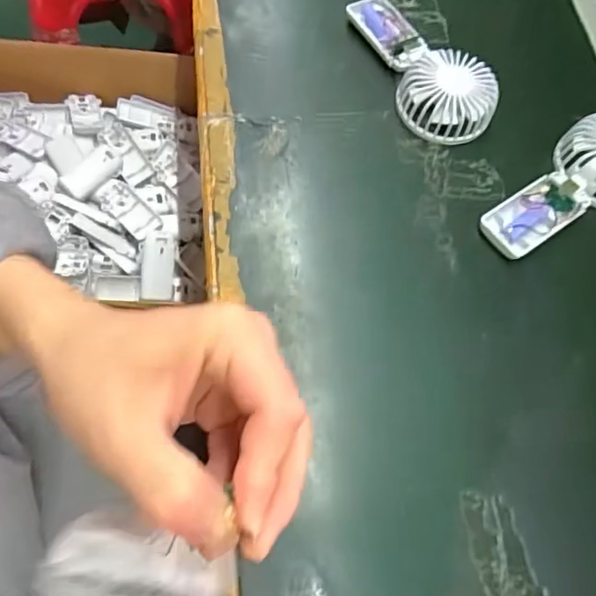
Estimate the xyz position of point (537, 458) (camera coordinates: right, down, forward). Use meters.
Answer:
(0.167, 0.112, 0.395)

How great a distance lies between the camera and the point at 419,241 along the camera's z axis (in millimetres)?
459

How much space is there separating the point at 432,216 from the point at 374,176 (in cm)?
6.3

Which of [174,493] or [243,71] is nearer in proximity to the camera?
[174,493]

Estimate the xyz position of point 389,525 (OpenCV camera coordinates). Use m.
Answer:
(0.061, 0.151, 0.374)

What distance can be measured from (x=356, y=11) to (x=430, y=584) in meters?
0.504

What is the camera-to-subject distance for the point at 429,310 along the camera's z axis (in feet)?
1.444

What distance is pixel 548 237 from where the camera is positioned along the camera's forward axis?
0.461 m

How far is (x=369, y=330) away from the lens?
17.04 inches

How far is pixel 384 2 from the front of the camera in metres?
0.550

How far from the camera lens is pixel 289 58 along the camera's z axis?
0.534 m

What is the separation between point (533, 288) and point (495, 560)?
0.671ft

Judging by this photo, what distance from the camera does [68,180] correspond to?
0.758m

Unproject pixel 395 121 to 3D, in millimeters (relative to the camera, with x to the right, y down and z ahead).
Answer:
(90, -162, 511)

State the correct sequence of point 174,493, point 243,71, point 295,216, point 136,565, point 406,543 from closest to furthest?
point 174,493
point 136,565
point 406,543
point 295,216
point 243,71

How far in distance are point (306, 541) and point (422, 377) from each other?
0.469ft

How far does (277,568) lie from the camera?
1.161ft

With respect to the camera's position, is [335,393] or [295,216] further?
[295,216]

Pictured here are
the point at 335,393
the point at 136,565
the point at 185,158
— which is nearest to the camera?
the point at 136,565

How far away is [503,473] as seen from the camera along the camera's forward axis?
0.390m

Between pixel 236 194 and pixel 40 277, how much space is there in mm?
236

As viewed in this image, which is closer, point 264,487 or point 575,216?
point 264,487

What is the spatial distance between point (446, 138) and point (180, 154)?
0.428 meters
